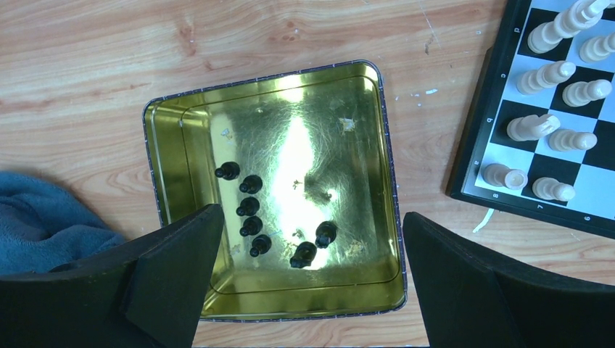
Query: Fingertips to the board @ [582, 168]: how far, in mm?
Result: Roughly 202 mm
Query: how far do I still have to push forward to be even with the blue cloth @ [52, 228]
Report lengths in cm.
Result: Roughly 6.0 cm
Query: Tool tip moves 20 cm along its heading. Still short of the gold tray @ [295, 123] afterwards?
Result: No
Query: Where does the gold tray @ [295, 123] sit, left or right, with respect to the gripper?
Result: Left
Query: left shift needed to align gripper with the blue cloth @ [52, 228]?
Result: Yes
